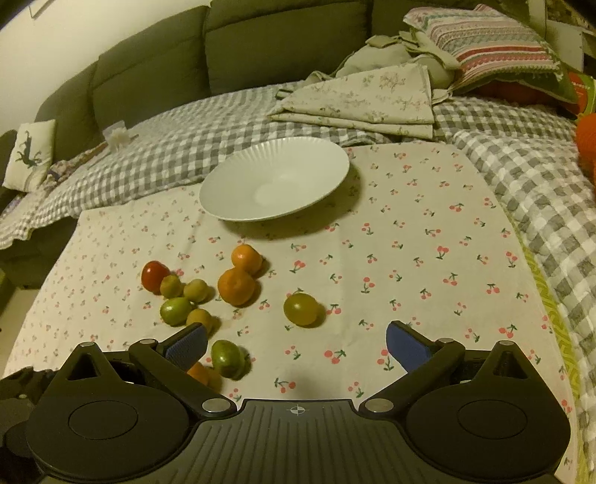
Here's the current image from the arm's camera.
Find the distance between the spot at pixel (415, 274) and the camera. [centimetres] Roughly 25.4 cm.
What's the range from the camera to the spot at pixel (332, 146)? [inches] The spot at pixel (332, 146) sits about 15.3 in away.
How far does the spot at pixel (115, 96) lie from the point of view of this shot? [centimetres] It's 81.8 cm away.
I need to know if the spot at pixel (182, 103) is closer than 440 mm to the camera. No
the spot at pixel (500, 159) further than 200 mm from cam Yes
